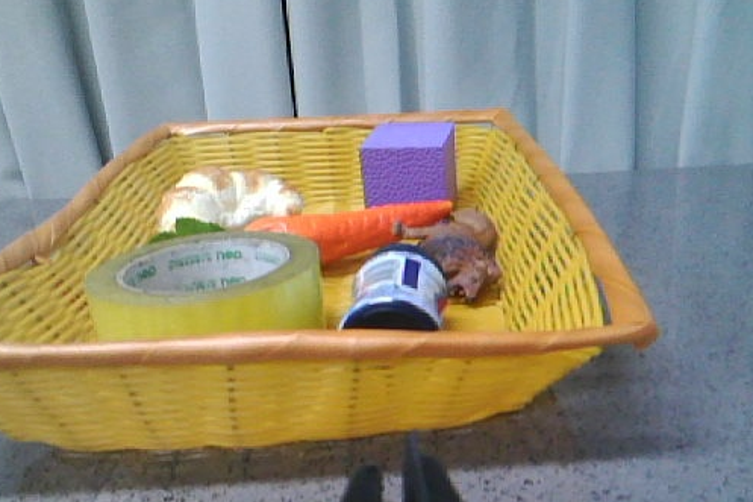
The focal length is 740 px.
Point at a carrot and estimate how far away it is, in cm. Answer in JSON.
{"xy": [344, 234], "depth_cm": 47.2}
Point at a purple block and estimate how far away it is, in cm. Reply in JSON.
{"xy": [408, 156], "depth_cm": 51.1}
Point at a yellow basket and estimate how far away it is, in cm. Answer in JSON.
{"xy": [0, 343], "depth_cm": 25.9}
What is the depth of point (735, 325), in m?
0.396
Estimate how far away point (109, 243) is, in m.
0.465
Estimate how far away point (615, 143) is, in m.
0.721
